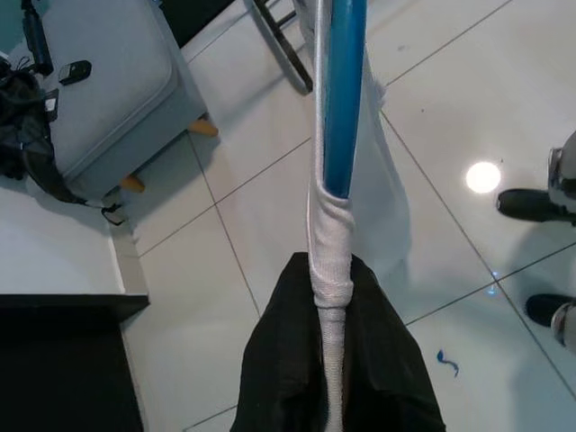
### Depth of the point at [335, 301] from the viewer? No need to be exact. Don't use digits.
Seven centimetres

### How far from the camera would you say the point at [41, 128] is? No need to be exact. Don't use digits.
Ninety centimetres

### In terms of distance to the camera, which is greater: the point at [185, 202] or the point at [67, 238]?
The point at [185, 202]

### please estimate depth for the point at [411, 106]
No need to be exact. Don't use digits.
Ninety-five centimetres

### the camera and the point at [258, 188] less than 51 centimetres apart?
No

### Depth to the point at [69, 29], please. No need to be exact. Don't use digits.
Ninety-nine centimetres

